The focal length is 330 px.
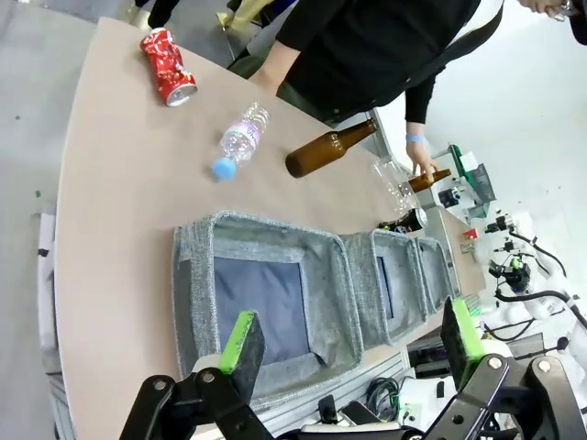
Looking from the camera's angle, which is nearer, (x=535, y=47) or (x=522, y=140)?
(x=535, y=47)

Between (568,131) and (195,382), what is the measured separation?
360.7cm

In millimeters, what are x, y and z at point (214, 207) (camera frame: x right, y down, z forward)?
(-117, -25, 477)

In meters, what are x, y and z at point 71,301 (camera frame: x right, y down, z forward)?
(-0.228, 0.078, 0.282)

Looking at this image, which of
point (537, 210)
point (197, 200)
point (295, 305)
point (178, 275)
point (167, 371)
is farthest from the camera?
point (537, 210)

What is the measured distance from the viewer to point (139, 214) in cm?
37.8

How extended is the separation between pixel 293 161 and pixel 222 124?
0.526 ft

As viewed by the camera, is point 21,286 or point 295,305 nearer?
point 295,305

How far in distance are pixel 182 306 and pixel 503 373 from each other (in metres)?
0.34

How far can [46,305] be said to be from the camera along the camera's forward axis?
83.9cm

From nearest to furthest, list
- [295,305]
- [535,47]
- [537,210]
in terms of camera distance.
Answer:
[295,305] → [535,47] → [537,210]

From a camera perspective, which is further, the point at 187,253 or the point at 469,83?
the point at 469,83

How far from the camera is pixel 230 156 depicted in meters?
0.49

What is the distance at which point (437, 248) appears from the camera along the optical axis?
1.07 m

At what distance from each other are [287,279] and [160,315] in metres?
0.23

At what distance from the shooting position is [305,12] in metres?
0.60

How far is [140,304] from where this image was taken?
0.34m

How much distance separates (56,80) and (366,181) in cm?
132.4

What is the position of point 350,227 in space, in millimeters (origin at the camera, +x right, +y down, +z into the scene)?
(133, 6, 776)

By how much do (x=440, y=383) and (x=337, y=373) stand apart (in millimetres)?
637

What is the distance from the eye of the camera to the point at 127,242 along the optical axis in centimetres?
35.5

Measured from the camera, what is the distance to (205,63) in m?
0.56

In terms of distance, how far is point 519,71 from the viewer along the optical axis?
2.19 metres
